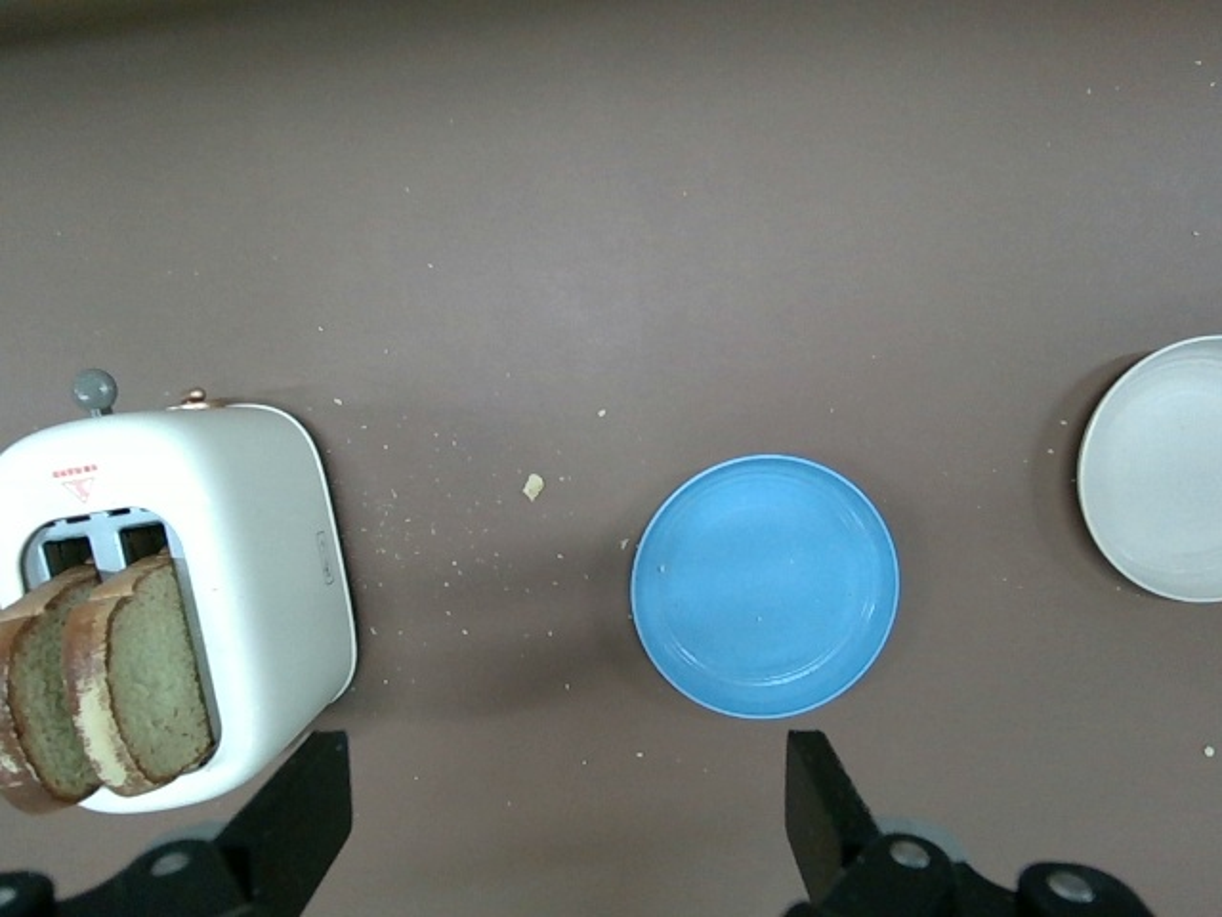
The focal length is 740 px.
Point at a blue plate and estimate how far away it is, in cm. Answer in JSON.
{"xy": [764, 581], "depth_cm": 56.3}
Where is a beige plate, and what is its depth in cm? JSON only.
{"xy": [1167, 469], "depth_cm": 54.2}
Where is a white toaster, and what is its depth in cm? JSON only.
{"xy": [258, 553], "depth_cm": 42.7}
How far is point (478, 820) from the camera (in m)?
0.58
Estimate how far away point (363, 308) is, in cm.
54.4
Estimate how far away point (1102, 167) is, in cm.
54.3
